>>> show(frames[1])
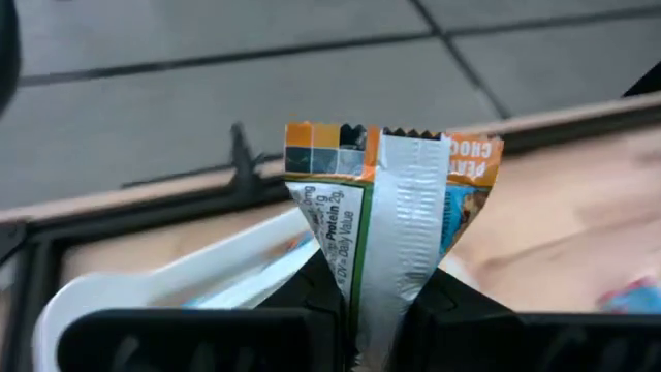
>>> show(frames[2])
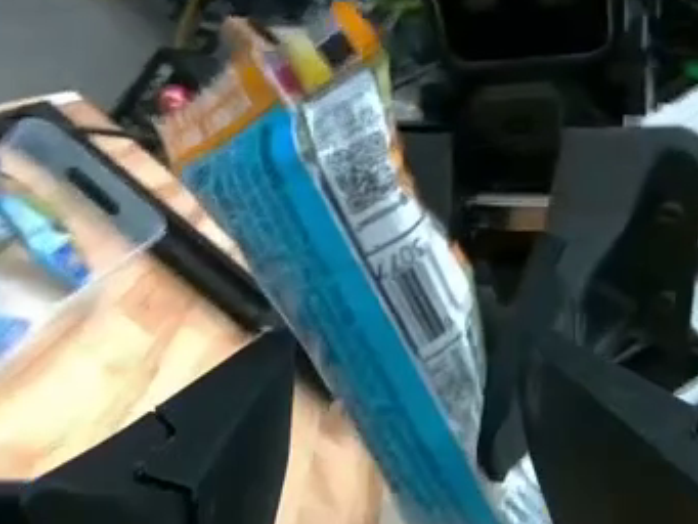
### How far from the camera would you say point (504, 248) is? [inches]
Around 7.3 in.

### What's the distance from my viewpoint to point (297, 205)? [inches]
I'd estimate 3.9 in.

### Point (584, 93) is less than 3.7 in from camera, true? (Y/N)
N

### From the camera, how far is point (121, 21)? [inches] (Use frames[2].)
163.0 in or so.

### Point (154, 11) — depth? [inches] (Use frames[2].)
185.9 in, roughly.

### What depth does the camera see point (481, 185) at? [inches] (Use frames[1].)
About 2.5 in from the camera.

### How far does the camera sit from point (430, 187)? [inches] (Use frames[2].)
6.9 in.

